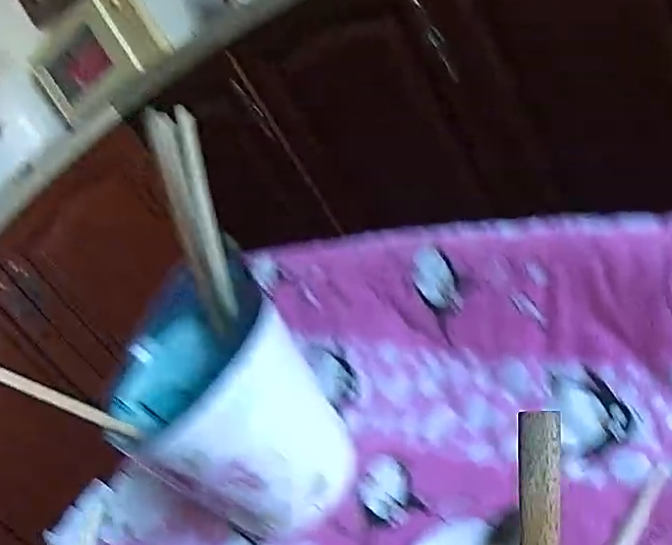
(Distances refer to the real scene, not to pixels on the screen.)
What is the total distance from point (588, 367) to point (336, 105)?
871mm

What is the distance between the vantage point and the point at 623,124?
83.4cm

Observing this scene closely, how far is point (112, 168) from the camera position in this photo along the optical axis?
1.358 m

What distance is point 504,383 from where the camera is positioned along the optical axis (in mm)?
336

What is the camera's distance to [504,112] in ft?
3.056

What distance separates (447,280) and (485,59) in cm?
61.7

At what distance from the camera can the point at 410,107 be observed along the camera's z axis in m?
1.018

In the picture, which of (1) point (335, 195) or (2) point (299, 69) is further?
(1) point (335, 195)

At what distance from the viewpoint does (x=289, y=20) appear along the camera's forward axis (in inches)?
39.96

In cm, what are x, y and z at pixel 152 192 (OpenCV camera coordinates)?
(-43.3, -20.3, 142.7)

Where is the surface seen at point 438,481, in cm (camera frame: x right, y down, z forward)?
(5.3, 11.0, 31.3)

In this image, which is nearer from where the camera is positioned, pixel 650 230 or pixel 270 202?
pixel 650 230

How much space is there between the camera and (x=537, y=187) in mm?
992

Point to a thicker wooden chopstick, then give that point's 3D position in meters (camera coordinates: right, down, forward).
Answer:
(541, 501), at (0.040, 0.045, 0.114)

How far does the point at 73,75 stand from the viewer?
1.637 metres

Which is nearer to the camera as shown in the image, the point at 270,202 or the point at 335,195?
the point at 335,195

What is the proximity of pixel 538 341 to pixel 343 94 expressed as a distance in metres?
0.821

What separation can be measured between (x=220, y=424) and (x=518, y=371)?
0.163 metres
